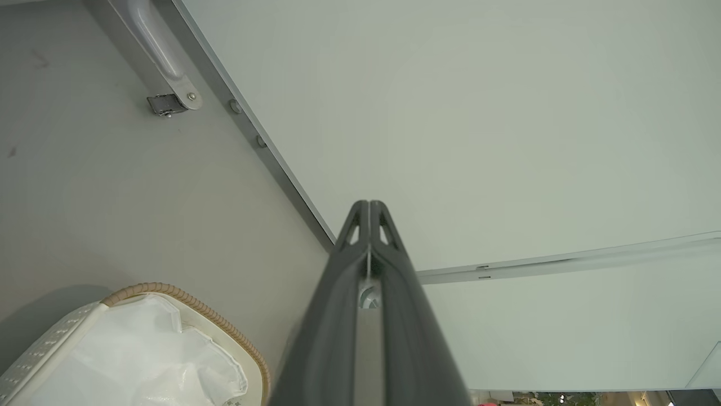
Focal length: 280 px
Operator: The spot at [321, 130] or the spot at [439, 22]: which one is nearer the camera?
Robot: spot at [439, 22]
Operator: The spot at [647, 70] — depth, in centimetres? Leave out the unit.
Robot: 42.9
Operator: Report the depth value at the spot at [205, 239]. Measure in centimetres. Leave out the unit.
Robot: 53.7
